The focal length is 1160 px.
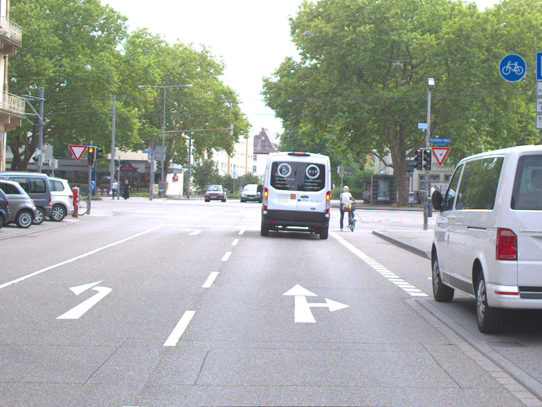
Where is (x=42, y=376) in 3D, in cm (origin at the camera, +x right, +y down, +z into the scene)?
(-182, 137, 925)

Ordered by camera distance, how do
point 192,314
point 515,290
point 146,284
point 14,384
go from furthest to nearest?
point 146,284, point 192,314, point 515,290, point 14,384

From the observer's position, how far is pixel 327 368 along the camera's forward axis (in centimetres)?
989

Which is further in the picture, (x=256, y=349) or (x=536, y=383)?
(x=256, y=349)

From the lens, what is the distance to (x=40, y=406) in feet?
26.2

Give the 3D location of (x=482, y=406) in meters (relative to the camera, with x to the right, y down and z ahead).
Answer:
(1.50, 1.43, 8.23)

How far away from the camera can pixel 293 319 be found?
13.4 metres

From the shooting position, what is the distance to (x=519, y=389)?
8.93 m

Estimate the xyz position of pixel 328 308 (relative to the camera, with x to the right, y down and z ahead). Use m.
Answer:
(0.72, 1.31, 14.57)

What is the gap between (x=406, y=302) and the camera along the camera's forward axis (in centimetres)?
1555

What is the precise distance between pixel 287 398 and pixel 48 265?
13.7m

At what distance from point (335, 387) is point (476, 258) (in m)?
4.52

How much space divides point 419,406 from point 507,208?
3873 mm

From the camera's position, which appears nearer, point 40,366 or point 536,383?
point 536,383

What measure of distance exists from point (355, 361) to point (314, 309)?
4.14 m

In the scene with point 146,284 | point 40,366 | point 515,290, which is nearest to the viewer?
point 40,366

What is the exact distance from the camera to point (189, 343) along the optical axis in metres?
11.3

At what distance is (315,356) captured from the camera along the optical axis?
10.6 metres

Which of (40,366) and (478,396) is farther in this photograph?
(40,366)

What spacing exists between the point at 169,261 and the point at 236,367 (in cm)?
1298

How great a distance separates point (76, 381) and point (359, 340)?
346 centimetres

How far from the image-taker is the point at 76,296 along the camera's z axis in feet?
50.9

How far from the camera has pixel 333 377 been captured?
9309 millimetres
